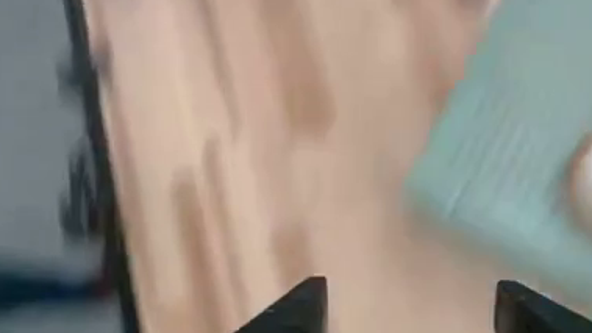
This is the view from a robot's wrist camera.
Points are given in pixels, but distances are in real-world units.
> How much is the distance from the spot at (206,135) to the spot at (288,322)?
45.1 cm or so.
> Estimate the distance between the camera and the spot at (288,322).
The camera is 8.0 cm from the spot at (288,322).
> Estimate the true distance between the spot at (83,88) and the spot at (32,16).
About 11.1 cm apart.
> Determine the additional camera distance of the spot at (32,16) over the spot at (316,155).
Close to 12.8 cm.
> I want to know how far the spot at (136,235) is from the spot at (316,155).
Roughly 19.5 cm.
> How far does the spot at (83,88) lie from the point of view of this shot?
I'd say 57.0 cm.
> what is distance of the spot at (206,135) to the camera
It's 52.0 cm away.
